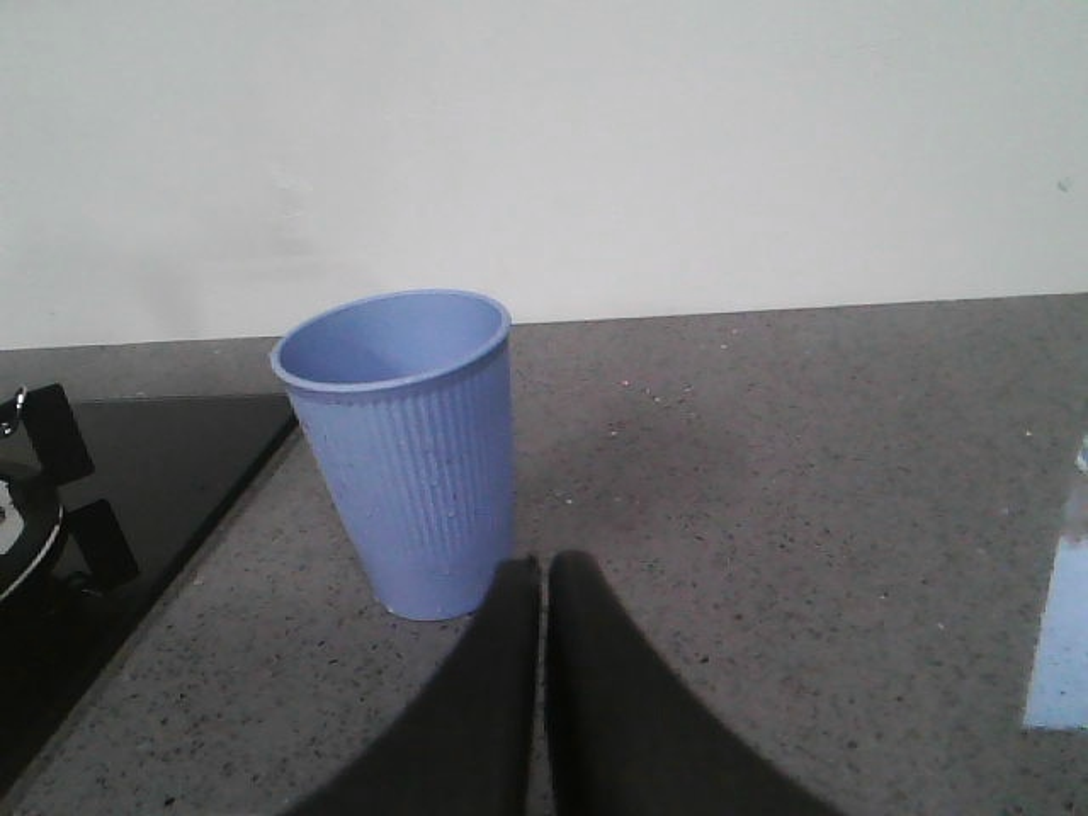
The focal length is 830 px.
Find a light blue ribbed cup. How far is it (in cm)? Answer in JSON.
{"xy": [376, 364], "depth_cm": 32.8}
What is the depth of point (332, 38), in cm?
50.0
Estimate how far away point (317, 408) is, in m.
0.26
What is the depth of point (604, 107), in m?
0.49
